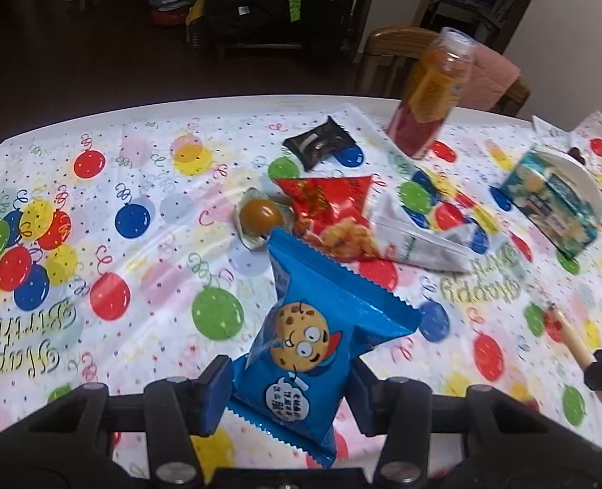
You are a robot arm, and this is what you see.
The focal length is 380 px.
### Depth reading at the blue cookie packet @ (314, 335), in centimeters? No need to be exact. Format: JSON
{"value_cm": 13}

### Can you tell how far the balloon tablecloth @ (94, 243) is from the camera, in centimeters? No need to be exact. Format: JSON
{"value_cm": 34}

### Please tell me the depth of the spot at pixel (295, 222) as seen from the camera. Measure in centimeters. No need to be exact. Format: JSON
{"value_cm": 37}

